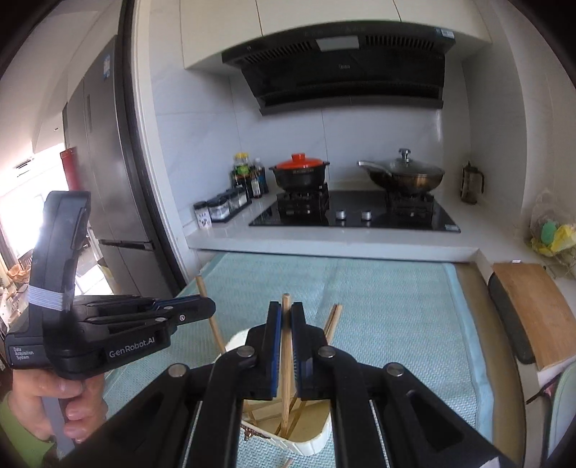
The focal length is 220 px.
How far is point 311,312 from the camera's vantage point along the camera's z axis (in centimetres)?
48.2

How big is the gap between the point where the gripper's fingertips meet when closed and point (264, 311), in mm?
393

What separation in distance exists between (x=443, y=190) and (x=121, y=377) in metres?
1.441

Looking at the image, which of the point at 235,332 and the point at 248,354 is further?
the point at 235,332

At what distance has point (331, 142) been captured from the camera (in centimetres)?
100.4

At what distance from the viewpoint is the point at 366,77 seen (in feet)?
2.182

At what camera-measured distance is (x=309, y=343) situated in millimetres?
86

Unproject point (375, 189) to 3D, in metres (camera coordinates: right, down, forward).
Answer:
(0.452, -0.295, 1.010)

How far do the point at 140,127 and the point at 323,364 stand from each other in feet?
2.778

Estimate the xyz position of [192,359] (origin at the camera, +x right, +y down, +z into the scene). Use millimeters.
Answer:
(-194, 231, 393)

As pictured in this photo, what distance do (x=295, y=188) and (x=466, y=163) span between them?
0.900 metres

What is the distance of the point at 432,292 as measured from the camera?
44.9 centimetres

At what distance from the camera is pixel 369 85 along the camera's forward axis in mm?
698

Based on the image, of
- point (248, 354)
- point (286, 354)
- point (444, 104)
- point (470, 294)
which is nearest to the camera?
point (248, 354)

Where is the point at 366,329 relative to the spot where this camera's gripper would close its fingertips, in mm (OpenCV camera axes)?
(166, 127, 281)

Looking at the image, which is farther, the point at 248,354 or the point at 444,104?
the point at 444,104

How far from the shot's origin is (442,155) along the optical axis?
2.672ft

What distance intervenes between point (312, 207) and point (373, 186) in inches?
16.59

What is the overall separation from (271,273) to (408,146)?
0.889 m

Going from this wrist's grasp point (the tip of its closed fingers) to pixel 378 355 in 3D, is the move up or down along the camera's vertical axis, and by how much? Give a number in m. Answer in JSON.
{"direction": "down", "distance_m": 0.161}

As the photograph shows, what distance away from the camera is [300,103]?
0.867m

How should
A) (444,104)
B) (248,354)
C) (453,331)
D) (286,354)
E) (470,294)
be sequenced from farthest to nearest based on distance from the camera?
1. (444,104)
2. (470,294)
3. (453,331)
4. (286,354)
5. (248,354)

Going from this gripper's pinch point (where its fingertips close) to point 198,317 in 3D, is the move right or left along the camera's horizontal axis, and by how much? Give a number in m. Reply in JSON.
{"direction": "left", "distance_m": 0.075}

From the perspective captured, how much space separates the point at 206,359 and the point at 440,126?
4.204 ft

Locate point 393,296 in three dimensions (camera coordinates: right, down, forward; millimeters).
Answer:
(257, 113, 471)

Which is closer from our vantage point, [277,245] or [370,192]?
[277,245]

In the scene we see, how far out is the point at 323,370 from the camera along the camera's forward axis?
73 millimetres
